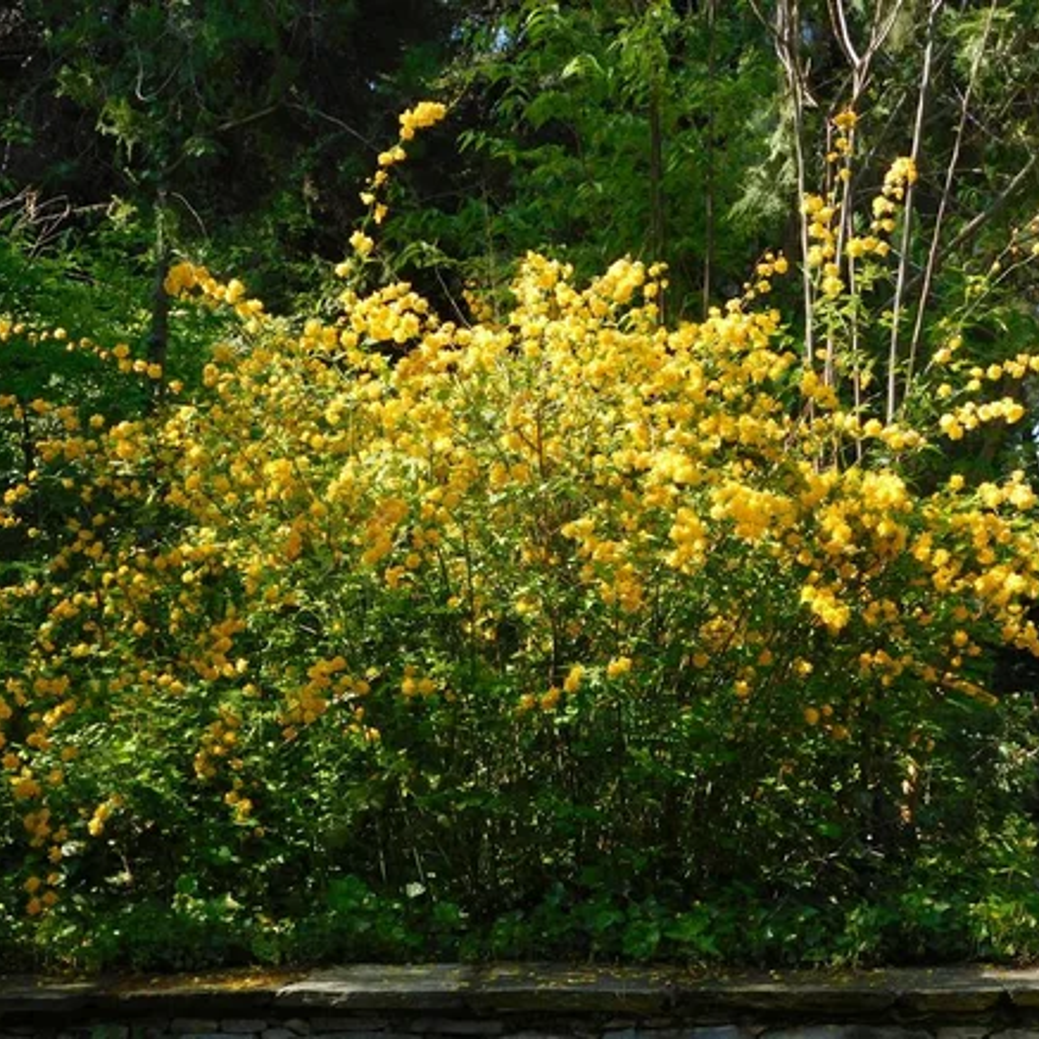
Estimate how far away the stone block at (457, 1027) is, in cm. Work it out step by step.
Opposite edges: (409, 1029), (504, 1029)
Real span ~ 22.0 cm
Apparent span = 504 - 409 = 95 px
Focal length ~ 1780 px
Distance = focal length * real span / apparent span = 1780 * 22.0 / 95 = 412.2 cm
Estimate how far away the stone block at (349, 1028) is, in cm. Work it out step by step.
Opposite edges: (312, 1029), (386, 1029)
Real span ~ 17.2 cm
Apparent span = 386 - 312 = 74 px
Distance = focal length * real span / apparent span = 1780 * 17.2 / 74 = 413.7 cm
